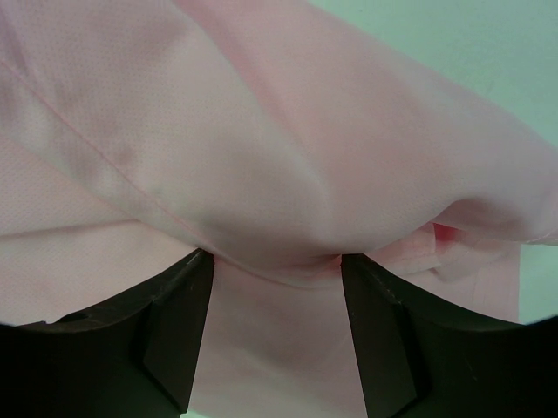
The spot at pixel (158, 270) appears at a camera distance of 0.156 meters.
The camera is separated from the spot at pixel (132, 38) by 0.108 meters.
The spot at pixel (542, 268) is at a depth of 0.175 meters.
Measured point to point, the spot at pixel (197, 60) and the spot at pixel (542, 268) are 0.193 meters apart.
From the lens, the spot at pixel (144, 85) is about 0.111 meters away.
